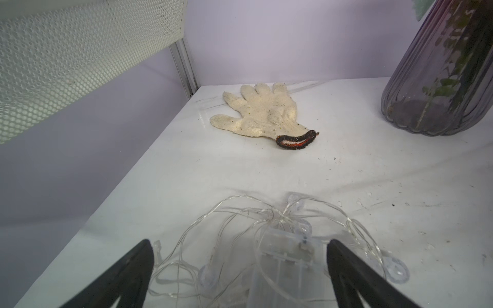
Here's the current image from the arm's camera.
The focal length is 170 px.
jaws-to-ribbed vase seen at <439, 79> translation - 21.7 centimeters right, 6.8 centimeters up and 14.0 centimeters forward
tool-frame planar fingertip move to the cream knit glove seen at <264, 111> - 4.0 centimeters right and 0.6 centimeters up
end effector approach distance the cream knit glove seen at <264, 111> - 24.8 centimeters
